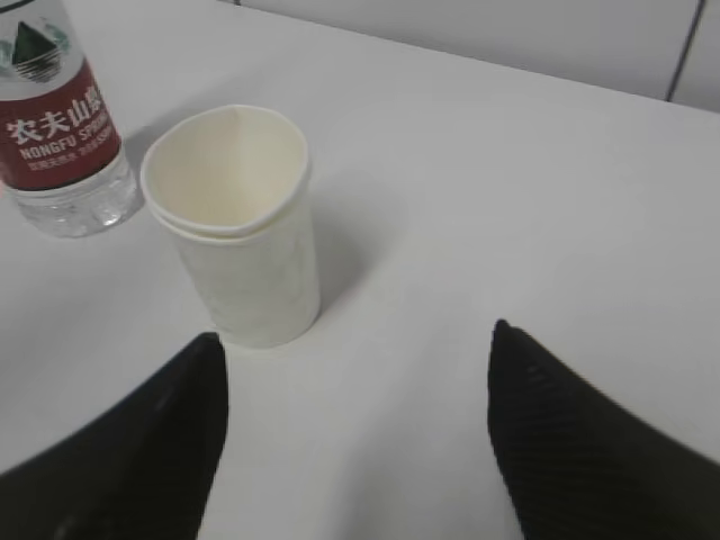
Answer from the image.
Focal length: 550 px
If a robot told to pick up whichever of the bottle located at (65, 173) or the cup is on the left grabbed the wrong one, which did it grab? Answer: the cup
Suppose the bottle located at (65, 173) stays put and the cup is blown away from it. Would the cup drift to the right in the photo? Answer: yes
